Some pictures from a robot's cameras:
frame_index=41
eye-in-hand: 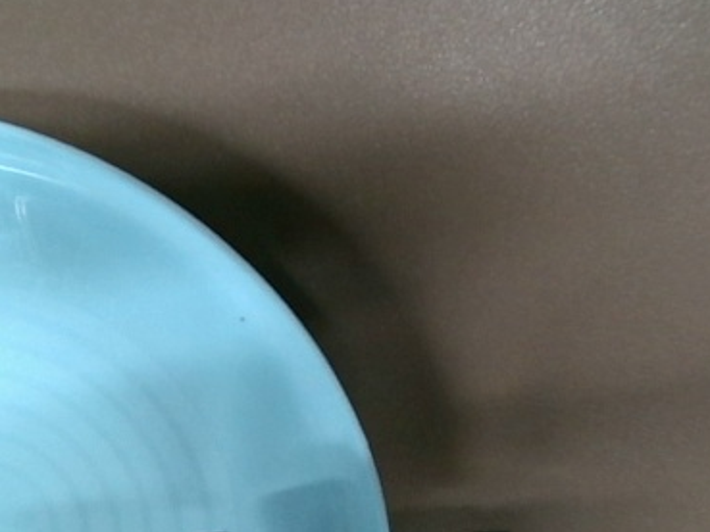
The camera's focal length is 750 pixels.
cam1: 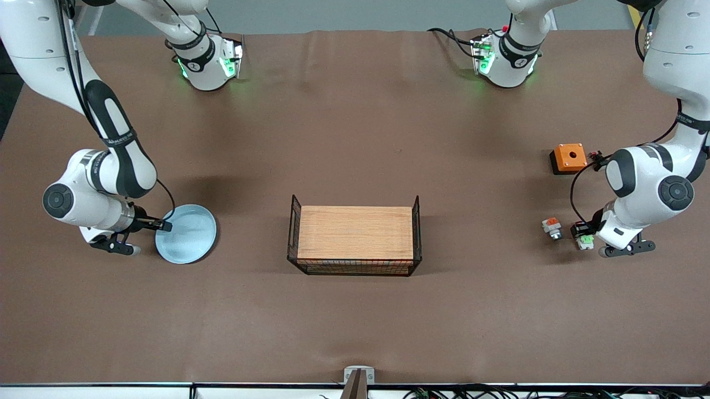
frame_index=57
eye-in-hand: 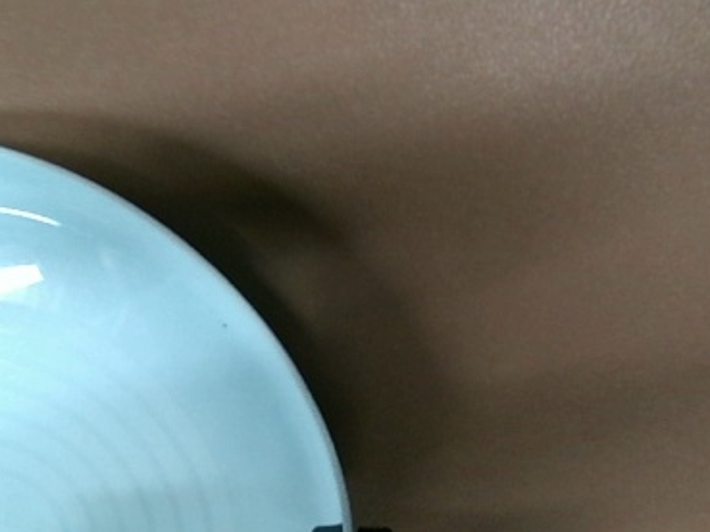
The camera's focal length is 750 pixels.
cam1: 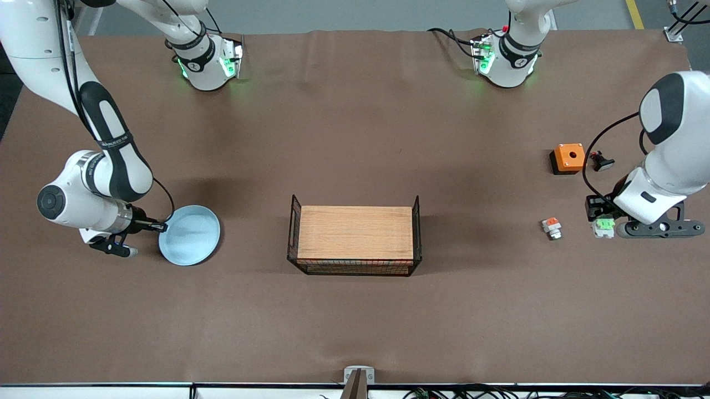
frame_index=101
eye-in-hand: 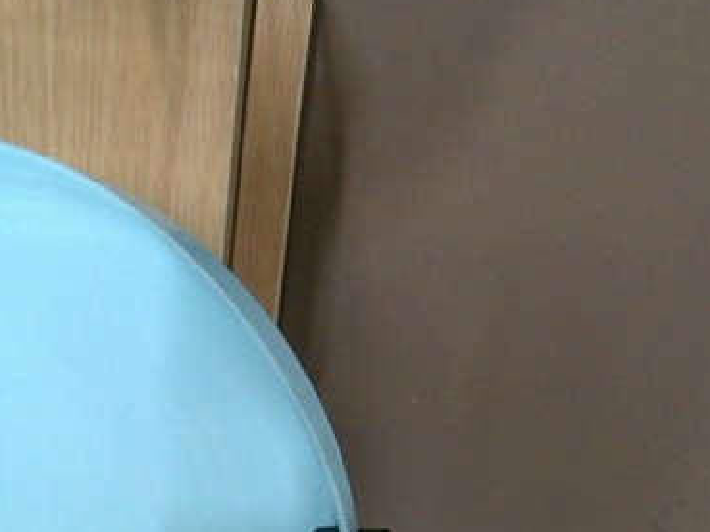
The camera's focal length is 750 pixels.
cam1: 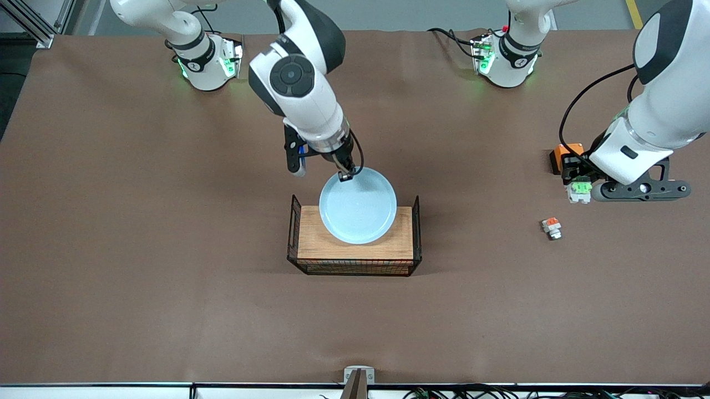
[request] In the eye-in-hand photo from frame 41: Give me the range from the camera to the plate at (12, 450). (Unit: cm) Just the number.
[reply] 16.4
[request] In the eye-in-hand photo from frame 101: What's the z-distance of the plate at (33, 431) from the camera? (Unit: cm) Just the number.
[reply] 18.2
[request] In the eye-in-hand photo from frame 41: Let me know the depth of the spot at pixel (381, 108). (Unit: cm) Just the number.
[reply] 14.3
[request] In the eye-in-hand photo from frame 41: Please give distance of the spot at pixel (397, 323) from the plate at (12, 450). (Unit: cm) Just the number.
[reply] 8.8
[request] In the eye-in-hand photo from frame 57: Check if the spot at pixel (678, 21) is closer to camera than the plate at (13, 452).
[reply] Yes
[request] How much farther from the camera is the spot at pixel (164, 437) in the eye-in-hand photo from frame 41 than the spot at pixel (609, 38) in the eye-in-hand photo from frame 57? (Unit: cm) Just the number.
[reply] 2.3
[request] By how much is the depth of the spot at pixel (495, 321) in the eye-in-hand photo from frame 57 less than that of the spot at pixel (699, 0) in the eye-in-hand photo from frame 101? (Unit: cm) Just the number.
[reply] 19.8
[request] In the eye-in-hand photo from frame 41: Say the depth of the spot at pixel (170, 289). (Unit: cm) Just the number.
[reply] 15.2
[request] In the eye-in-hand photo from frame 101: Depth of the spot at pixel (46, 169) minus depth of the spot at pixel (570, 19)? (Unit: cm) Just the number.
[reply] -20.5
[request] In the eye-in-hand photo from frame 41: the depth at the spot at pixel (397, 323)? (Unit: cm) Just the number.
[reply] 15.2
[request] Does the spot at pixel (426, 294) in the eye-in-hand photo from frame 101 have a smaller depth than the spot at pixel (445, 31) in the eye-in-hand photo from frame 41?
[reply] No
